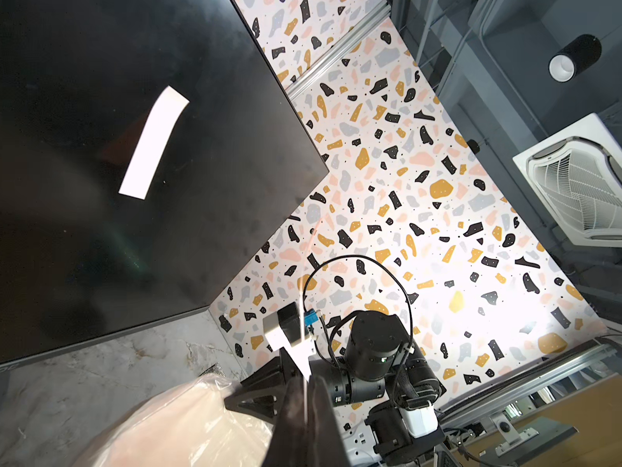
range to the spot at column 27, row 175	144 mm
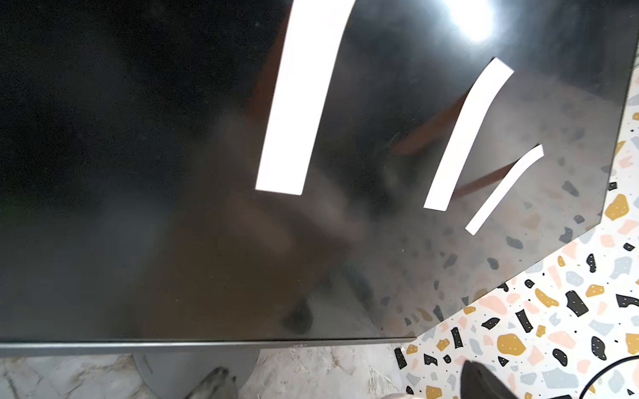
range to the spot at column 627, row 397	523 mm
